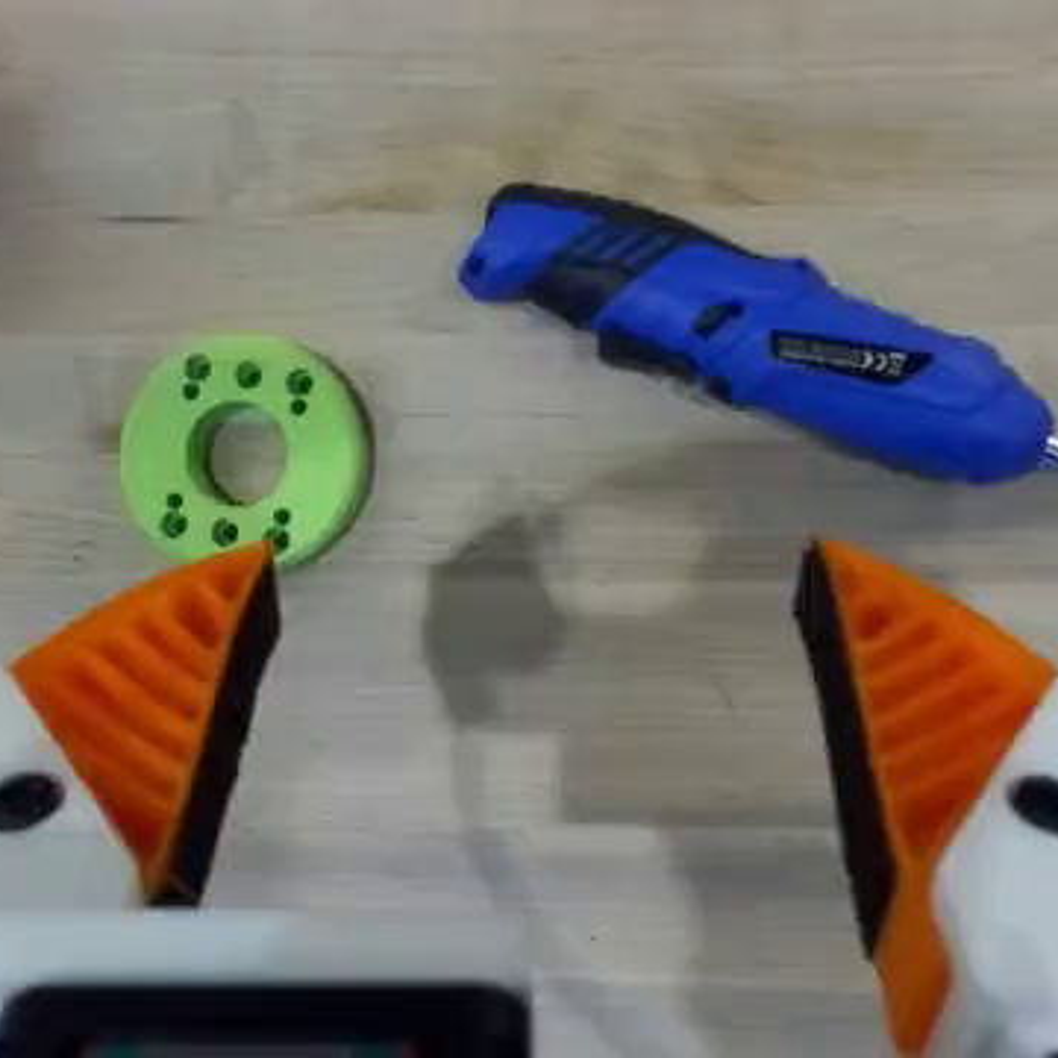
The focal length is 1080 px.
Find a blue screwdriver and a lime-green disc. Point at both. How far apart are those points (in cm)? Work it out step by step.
Blue screwdriver: pixel (721, 318), depth ≈ 35.2 cm
Lime-green disc: pixel (239, 371), depth ≈ 39.0 cm
Difference across the image ≈ 16.8 cm
Depth difference = 39.0 - 35.2 = 3.8 cm
Total distance = sqrt(difference across the image^2 + depth difference^2) = sqrt(16.8^2 + 3.8^2) = 17.2 cm
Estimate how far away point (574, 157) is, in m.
0.401
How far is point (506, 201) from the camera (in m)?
0.370
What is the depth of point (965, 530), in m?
0.384
